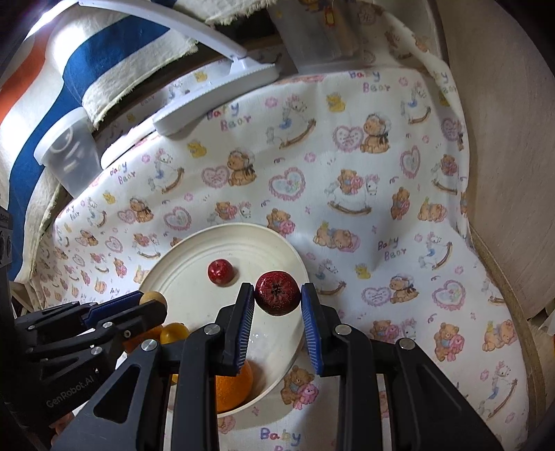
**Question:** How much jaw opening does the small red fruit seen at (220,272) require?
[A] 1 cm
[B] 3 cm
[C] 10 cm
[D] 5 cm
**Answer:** [B] 3 cm

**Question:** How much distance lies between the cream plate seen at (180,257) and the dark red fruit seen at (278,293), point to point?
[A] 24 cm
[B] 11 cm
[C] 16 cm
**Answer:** [C] 16 cm

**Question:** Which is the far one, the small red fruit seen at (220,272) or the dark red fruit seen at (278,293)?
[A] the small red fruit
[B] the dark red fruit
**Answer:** [A] the small red fruit

